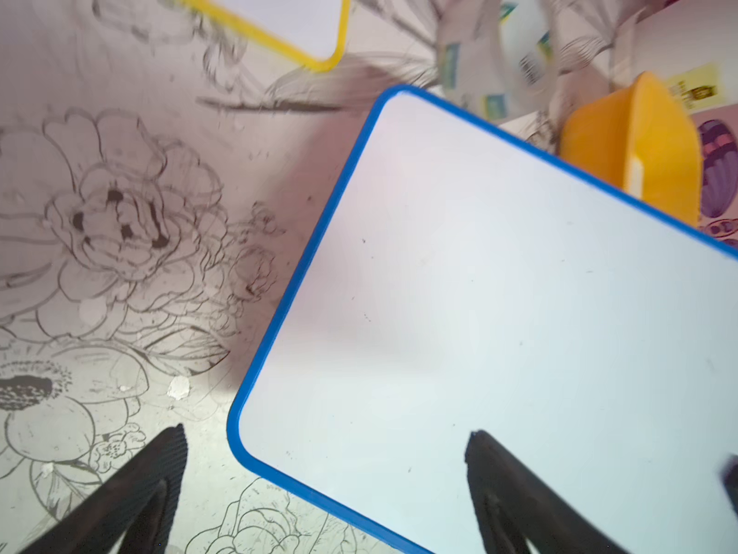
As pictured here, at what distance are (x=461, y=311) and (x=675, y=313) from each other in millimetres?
124

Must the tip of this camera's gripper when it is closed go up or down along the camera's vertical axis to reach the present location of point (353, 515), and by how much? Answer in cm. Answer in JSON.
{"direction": "down", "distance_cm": 5.4}

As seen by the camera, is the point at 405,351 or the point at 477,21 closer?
the point at 405,351

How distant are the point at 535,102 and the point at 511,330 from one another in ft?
0.650

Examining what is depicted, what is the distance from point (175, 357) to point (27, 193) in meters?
0.097

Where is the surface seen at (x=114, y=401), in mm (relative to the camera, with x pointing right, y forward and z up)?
(-128, 142, -59)

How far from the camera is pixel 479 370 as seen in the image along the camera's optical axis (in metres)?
0.165

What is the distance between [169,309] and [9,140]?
0.096m

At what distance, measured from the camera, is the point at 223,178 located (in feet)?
0.554

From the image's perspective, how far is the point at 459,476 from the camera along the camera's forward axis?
0.159 metres

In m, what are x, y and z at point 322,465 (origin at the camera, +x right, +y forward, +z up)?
(-0.022, 0.141, -0.080)

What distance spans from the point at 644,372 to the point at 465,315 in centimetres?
10.3

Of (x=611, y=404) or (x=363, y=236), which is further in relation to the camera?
(x=611, y=404)

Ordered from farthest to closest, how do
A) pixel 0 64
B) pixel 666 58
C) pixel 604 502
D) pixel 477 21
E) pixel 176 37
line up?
pixel 666 58, pixel 477 21, pixel 604 502, pixel 176 37, pixel 0 64

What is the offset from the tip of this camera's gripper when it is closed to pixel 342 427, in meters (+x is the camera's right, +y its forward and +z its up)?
(0.000, 0.050, -0.017)

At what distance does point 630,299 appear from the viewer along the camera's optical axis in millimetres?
189

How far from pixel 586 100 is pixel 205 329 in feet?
1.703

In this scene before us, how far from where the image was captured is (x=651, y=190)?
50.9 centimetres

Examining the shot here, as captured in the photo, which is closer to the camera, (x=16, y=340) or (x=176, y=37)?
(x=16, y=340)

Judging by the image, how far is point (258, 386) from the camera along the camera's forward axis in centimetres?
13.6

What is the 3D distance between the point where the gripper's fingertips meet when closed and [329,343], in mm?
55

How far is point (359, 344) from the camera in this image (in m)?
0.150

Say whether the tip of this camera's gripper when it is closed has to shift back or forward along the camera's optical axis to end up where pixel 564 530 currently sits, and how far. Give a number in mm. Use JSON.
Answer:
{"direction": "back", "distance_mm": 29}

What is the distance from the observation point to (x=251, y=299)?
182 mm

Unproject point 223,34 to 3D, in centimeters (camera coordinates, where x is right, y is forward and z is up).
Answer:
(-8.3, 16.5, 13.0)

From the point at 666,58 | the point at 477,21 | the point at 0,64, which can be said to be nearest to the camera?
the point at 0,64

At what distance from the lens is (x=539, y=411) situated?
0.171m
